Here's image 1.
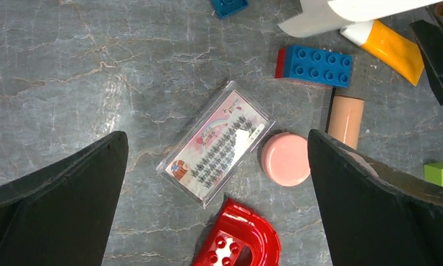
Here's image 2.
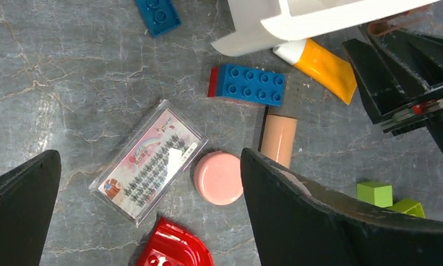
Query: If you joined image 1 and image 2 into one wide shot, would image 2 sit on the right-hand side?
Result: Yes
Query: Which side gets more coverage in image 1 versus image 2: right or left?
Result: Left
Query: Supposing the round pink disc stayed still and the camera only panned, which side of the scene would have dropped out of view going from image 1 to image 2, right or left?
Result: Left
